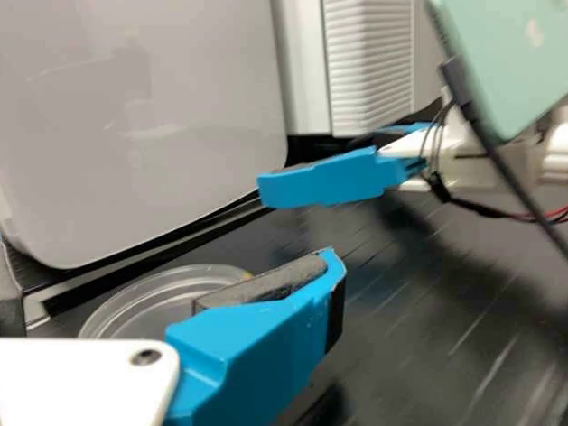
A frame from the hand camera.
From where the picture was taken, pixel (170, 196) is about 13.0 inches away.
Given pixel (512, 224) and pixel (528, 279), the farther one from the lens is pixel (512, 224).
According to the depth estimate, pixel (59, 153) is 10.3 inches from the camera.
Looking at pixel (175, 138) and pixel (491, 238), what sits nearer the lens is pixel (491, 238).
